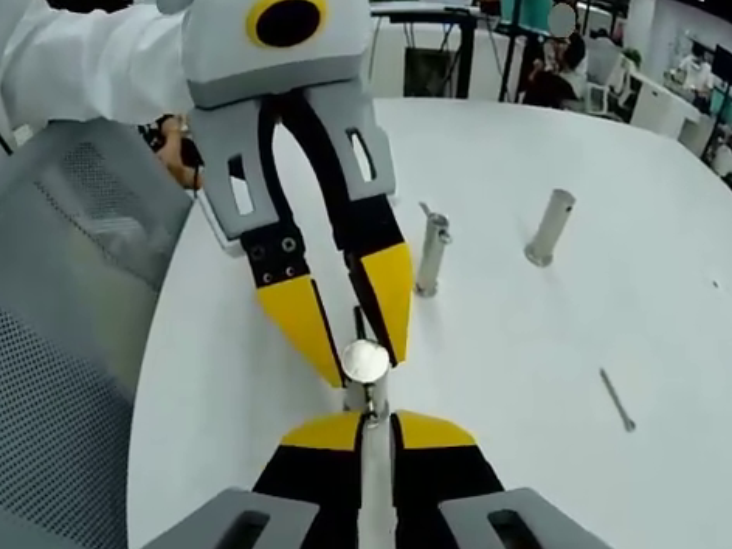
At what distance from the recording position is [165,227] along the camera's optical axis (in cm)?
28.8

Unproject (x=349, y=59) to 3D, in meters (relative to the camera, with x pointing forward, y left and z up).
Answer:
(0.116, 0.006, 0.089)

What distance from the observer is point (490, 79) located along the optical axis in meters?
1.62

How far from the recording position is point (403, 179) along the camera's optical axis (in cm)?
33.4

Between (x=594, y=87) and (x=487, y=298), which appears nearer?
(x=487, y=298)

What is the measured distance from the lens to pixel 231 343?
205 millimetres

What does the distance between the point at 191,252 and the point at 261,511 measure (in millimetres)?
262

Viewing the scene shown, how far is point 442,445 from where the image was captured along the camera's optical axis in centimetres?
8.3

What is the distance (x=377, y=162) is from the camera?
0.13 meters

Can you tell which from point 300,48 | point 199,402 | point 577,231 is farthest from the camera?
point 577,231

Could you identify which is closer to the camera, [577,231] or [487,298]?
[487,298]

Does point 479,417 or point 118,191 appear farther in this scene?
point 118,191

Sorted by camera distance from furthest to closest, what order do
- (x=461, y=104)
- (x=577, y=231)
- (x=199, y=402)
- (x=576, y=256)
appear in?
1. (x=461, y=104)
2. (x=577, y=231)
3. (x=576, y=256)
4. (x=199, y=402)

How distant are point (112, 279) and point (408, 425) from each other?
275 mm

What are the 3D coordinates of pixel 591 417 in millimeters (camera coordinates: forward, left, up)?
(162, -146, -93)

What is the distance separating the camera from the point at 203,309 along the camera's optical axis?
0.733 feet

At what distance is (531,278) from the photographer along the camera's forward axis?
0.24 metres

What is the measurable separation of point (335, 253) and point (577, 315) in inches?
7.81

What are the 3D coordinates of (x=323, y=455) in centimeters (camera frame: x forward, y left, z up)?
(7.8, 1.1, -4.8)

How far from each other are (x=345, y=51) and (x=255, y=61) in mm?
36

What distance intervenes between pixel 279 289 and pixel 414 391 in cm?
11.1

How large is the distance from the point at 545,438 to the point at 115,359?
0.32 meters

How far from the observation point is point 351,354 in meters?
0.13
